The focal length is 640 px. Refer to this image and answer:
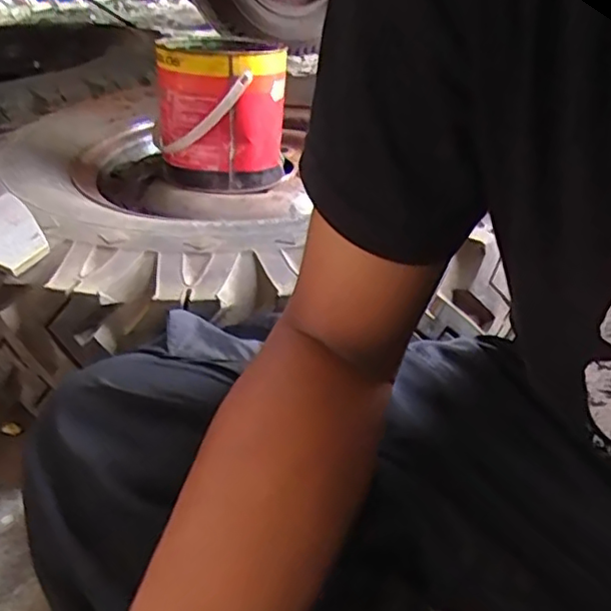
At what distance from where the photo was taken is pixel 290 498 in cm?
30.8

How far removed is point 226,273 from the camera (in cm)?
54.3

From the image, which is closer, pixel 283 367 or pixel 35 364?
pixel 283 367

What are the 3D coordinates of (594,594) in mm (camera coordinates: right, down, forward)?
(164, 164, 365)

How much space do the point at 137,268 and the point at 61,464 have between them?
222 millimetres

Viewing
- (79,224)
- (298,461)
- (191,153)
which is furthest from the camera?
(191,153)

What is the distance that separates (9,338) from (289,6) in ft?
5.57

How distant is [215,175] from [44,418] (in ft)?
1.42

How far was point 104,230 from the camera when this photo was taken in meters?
0.59

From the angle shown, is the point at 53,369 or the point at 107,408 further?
the point at 53,369

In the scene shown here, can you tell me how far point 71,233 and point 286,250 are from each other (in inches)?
8.05

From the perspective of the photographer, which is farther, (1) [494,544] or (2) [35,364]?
(2) [35,364]

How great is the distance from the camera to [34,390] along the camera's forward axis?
0.61 metres

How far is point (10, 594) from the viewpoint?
0.53 m

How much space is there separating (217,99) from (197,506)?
502 mm

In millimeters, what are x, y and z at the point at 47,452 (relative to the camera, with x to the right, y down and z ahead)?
(-150, 85, 375)

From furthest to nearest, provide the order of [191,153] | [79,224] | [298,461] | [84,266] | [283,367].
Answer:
[191,153] > [79,224] > [84,266] > [283,367] > [298,461]

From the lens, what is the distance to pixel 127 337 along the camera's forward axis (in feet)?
1.74

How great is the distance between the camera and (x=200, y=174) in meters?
0.76

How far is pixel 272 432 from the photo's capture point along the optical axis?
32.4cm

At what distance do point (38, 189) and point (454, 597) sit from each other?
1.886 ft

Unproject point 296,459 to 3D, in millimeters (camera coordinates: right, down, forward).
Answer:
(-4, 76, 317)

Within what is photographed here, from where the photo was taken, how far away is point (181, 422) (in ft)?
1.19
